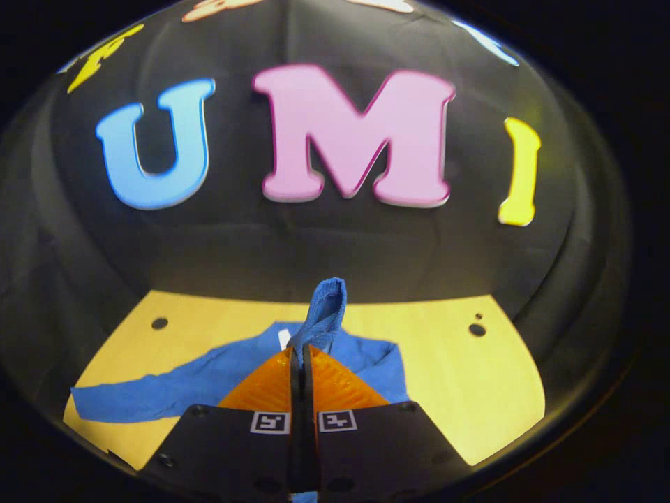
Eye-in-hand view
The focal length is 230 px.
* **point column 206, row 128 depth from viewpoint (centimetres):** 32.2
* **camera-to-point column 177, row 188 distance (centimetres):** 37.1
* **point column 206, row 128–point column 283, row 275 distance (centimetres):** 42.4
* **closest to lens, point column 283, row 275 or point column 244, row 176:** point column 244, row 176
